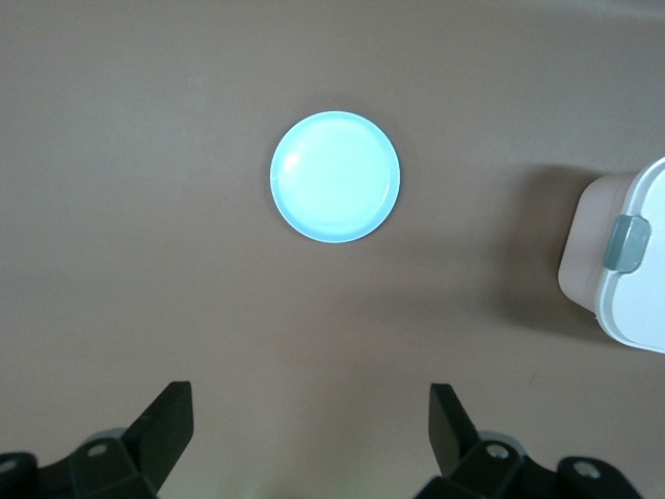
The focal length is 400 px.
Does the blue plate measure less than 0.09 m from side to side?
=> no
